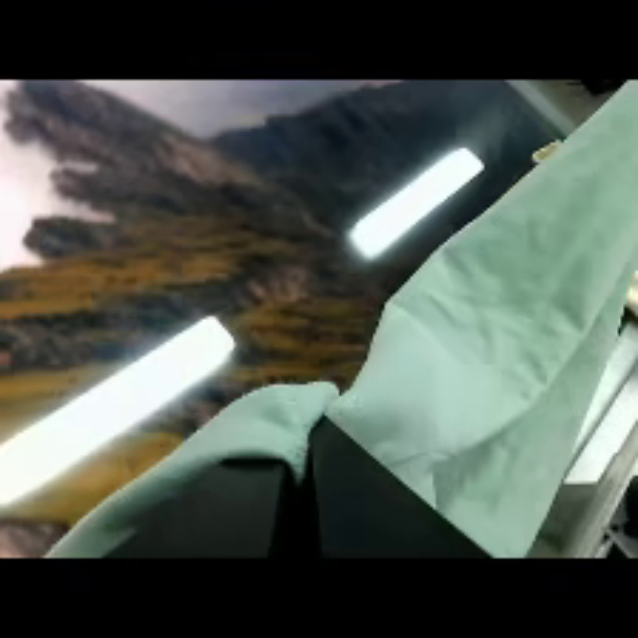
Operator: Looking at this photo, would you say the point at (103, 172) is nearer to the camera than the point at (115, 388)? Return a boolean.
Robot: False
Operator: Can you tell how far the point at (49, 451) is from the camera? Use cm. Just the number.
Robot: 60.2
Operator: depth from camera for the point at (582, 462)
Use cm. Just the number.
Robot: 81.0
